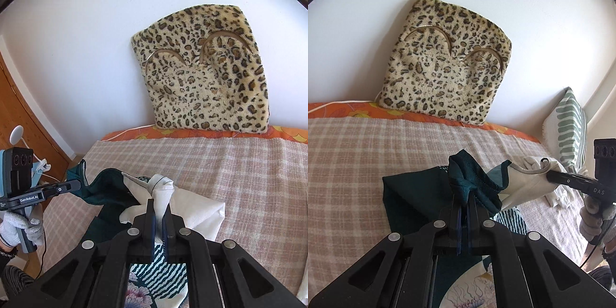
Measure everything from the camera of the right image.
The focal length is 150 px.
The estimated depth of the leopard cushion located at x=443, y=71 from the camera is 37 cm.
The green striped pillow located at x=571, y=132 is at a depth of 70 cm.
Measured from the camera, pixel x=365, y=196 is 18 cm away.
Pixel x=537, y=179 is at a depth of 21 cm.
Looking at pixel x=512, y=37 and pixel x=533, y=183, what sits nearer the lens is pixel x=533, y=183.
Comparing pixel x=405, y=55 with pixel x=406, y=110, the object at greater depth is pixel x=406, y=110.
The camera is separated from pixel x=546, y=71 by 56 cm.
